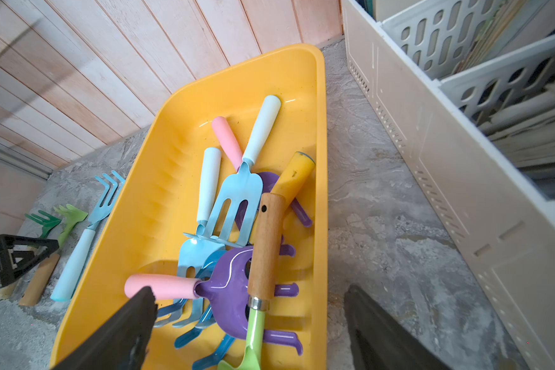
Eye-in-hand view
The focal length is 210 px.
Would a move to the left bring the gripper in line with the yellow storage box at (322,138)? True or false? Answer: False
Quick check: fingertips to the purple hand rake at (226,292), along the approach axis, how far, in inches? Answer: Approx. 2.6 in
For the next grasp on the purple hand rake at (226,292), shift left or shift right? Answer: Left
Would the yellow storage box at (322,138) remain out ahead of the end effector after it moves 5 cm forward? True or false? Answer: True
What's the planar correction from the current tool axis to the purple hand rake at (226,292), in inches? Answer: Left: 1.0 in, down: 3.4 in
